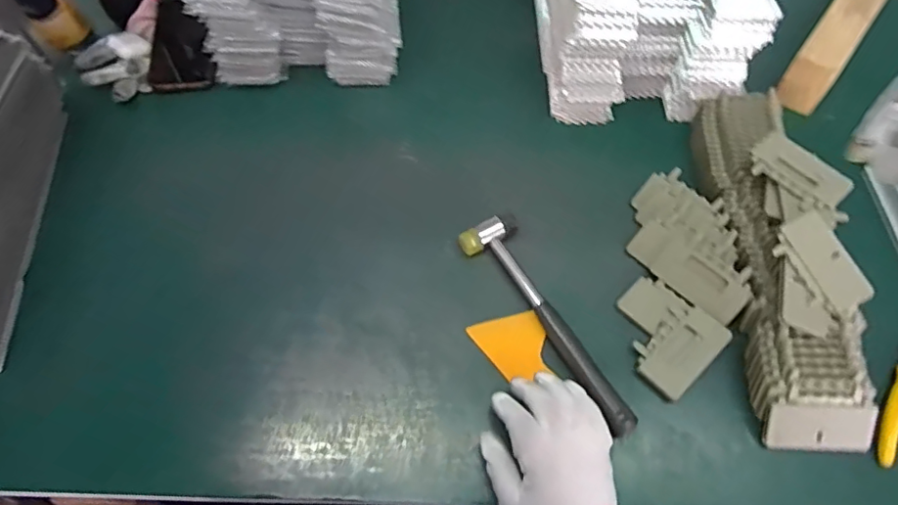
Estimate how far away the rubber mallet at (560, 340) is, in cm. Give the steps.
Edges: (474, 226), (637, 425)
Actual size ≈ 24.5 cm
Apparent size = √((637 - 474)² + (425 - 226)²) = 257 px
Focal length ≈ 540 px
Distance from the camera = focal length × actual size / apparent size = 540 × 24.5 / 257 = 51.5 cm
